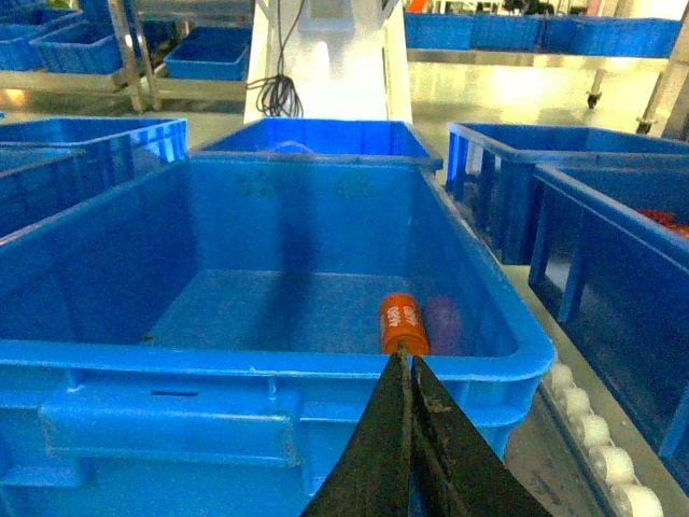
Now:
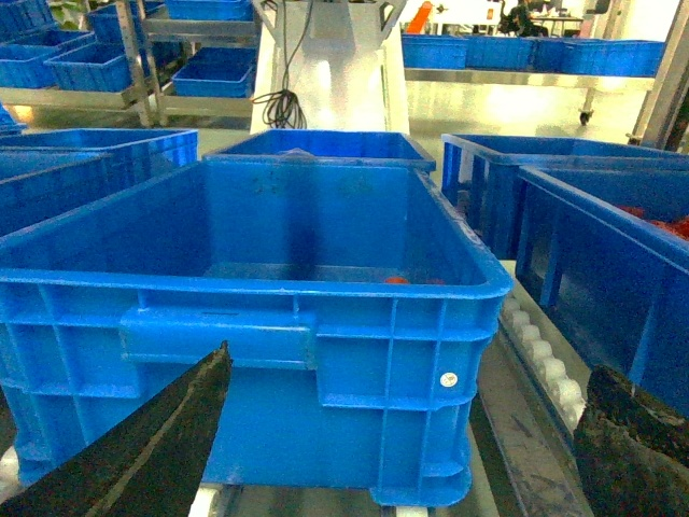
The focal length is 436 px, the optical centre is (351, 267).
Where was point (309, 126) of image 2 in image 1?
[306, 113]
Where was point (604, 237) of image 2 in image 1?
[640, 256]
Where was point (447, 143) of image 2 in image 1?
[453, 133]
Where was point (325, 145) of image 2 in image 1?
[322, 136]
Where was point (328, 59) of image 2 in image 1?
[326, 41]
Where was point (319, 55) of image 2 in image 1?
[316, 36]
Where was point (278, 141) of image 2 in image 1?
[272, 132]
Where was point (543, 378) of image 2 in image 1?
[563, 410]
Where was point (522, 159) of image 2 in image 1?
[538, 157]
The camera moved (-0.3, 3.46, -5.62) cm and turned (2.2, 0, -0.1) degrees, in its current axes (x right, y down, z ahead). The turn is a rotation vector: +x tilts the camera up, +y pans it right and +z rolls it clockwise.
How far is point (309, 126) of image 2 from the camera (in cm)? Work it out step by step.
In image 1: (306, 113)
Lens distortion: small
Corrected for the turn = (306, 113) rotated by (-2.2, 0, 0.1) degrees = (307, 132)
Disparity in y = 132 - 126 = 6 px, too small to triangulate
Depth by eye ≈ 128.2 cm
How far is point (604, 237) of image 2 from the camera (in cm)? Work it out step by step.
In image 1: (640, 256)
Lens distortion: small
Corrected for the turn = (640, 256) rotated by (-2.2, 0, 0.1) degrees = (640, 273)
Disparity in x = 640 - 604 = 36 px
Pixels from centre = 640 - 351 = 289 px
Depth = (focal length × move right - pixels from centre × move ahead) / disparity = (436 × (-0.3) - 289 × (-5.62)) / 36 = (-130.8 - (-1624.18)) / 36 = 1493.38 / 36 = 41.5 cm
